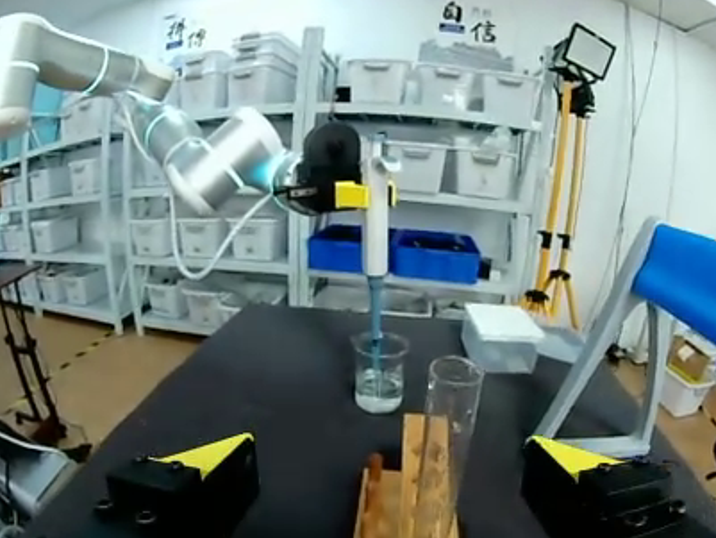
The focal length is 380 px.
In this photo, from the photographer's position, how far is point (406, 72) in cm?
166.8

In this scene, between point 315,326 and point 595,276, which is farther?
point 595,276

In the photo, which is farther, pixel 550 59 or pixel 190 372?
pixel 550 59

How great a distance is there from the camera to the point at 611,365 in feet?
6.739

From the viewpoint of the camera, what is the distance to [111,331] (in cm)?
227.8

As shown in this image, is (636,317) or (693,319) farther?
(636,317)

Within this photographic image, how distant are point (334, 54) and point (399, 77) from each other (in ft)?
2.538

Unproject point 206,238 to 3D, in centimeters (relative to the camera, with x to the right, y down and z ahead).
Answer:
(-86.2, -18.6, 202.1)

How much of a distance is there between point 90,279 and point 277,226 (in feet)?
5.676

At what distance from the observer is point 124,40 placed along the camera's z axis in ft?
7.544

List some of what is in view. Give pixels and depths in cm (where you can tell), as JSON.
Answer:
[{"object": "tube", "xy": [443, 456], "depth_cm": 13.4}, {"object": "beaker", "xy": [377, 372]}]

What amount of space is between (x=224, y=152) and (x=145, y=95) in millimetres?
347

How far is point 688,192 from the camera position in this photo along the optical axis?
1966mm

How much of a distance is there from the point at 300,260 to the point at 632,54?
265.2 centimetres

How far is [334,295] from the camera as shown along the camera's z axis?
2235 mm

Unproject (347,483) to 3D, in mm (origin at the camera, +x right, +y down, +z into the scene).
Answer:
(-14, 201, 316)

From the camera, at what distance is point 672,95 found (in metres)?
1.818

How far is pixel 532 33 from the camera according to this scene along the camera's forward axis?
6.301 ft
